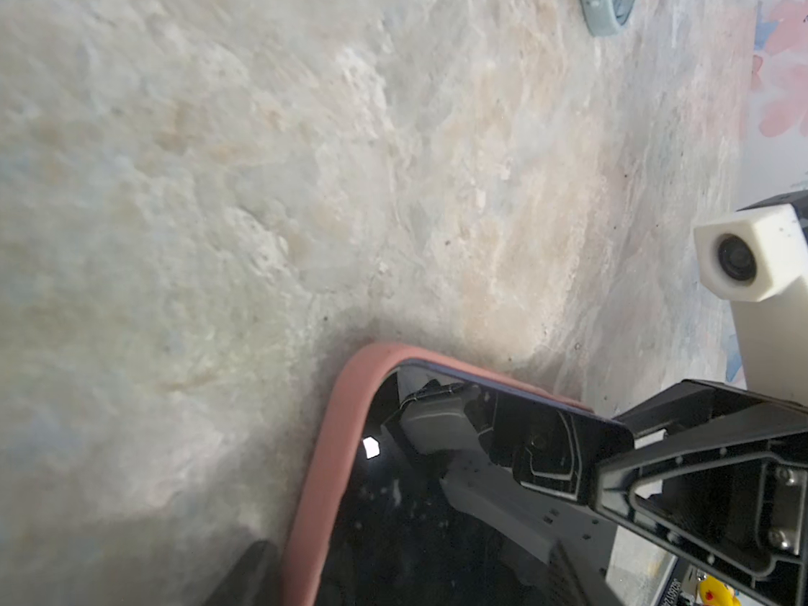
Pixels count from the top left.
Along the approach vector, what's the offset from the TCP to the pink phone case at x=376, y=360?
(1) 1.4 centimetres (2) 2.5 centimetres
Answer: (2)
Which way, and how far, should the hand shift sideways to be centered on the pink phone case?
Answer: Left by 0.7 centimetres.
Compute the up-down displacement of the pink phone case from the gripper's pointing axis in the gripper's own frame.
(1) down by 2.8 centimetres (2) up by 2.8 centimetres
Answer: (2)
